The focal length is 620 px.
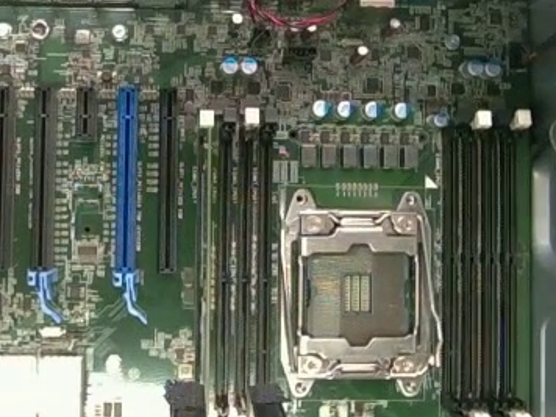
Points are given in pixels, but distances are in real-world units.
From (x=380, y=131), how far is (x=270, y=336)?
119 mm

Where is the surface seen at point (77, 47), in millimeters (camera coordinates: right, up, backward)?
(-102, 82, -301)

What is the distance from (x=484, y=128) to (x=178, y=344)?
18.7 cm

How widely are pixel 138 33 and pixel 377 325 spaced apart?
19.3 cm

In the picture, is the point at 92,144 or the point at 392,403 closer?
the point at 92,144

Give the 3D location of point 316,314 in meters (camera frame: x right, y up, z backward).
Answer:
(0.018, -0.053, -0.320)

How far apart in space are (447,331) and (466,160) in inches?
3.48

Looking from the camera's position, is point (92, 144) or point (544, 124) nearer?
point (92, 144)

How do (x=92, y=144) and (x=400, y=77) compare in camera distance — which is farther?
(x=400, y=77)

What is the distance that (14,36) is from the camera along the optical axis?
29.5 centimetres

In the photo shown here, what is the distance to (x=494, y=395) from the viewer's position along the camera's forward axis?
0.33 meters

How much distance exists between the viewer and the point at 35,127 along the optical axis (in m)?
0.29

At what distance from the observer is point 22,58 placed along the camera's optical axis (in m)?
0.30

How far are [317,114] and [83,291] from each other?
0.15 m

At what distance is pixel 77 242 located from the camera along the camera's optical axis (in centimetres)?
30.2

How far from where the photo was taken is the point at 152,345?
0.31m

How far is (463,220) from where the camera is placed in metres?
0.33

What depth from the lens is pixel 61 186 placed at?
0.30 meters

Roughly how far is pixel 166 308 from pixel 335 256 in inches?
3.52

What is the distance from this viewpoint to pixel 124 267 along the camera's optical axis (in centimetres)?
29.7

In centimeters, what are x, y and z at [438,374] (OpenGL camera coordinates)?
(8.1, -8.5, -33.3)
